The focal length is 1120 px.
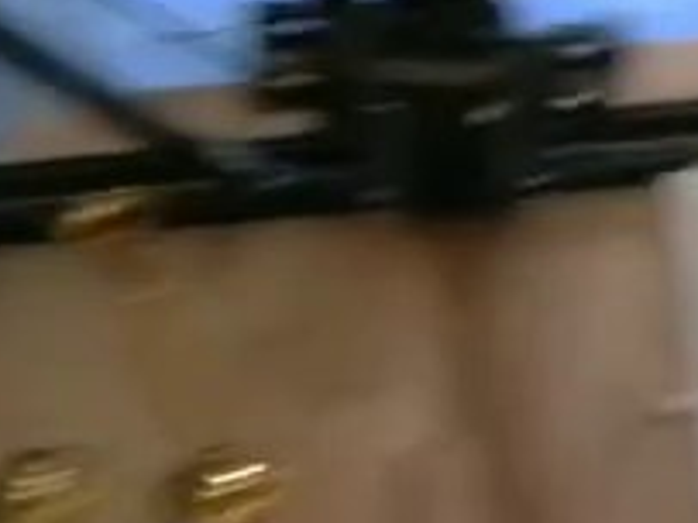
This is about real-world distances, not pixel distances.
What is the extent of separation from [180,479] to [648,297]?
0.980 feet

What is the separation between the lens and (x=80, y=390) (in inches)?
27.47

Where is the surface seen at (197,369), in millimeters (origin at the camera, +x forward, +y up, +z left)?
(694, -67, 90)

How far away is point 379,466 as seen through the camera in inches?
24.01

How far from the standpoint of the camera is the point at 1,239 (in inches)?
32.71

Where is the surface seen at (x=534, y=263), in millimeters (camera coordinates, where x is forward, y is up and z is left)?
(718, -2, -121)

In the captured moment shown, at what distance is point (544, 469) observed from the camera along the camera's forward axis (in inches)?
23.12

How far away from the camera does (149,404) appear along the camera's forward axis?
679mm

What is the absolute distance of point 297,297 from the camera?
73.0 cm

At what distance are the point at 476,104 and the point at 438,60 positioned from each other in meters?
0.030

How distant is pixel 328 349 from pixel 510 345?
112 millimetres

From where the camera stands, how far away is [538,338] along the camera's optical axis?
2.181ft

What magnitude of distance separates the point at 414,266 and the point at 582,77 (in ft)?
0.718

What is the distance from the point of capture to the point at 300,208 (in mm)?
791

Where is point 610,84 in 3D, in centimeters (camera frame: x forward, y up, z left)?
(56.2, 8.8, -13.2)

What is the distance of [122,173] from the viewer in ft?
2.773
